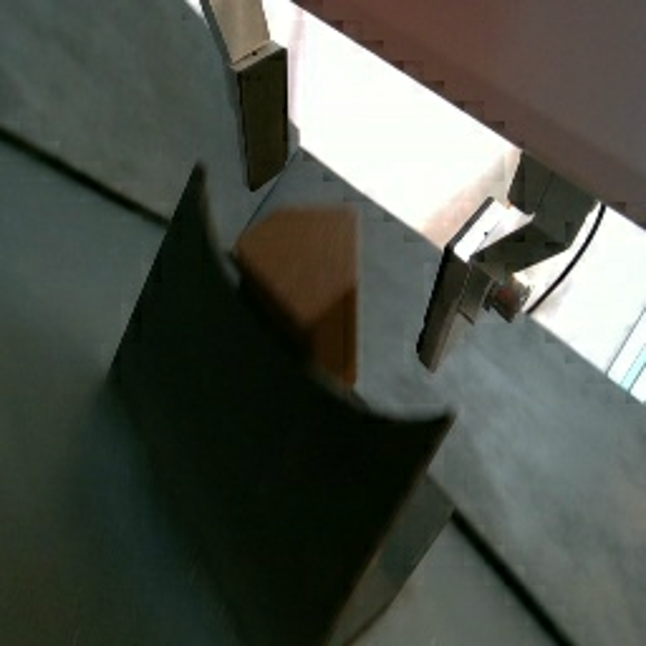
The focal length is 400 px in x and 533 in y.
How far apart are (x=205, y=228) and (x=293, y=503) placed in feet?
0.264

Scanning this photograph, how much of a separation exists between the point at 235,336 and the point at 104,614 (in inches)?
2.59

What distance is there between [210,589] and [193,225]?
94mm

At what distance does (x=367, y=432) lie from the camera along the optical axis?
0.335 feet

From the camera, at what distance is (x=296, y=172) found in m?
0.563

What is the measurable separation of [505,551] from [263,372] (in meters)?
0.245

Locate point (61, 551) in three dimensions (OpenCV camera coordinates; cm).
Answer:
(-6.4, 4.3, 9.8)

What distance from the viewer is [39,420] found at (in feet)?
0.404

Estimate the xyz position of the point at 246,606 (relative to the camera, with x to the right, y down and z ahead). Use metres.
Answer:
(-0.020, 0.062, 0.115)

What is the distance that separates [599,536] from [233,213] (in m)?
0.417

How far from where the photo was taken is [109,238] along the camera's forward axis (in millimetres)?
278

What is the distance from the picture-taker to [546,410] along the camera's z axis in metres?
0.346

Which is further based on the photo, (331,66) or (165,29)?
(331,66)

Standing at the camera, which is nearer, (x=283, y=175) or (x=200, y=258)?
(x=200, y=258)

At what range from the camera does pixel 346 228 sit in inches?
5.13

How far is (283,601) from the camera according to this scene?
109 mm

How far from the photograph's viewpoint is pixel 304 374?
0.114 m

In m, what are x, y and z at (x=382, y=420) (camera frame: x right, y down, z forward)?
(0.017, 0.018, 0.100)

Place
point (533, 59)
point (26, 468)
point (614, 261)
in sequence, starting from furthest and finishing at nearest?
point (614, 261) → point (26, 468) → point (533, 59)

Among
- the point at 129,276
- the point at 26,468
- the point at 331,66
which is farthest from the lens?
the point at 331,66

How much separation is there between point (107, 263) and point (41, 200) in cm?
5.6

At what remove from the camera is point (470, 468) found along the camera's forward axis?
31.4 cm

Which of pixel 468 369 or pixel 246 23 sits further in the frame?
pixel 468 369
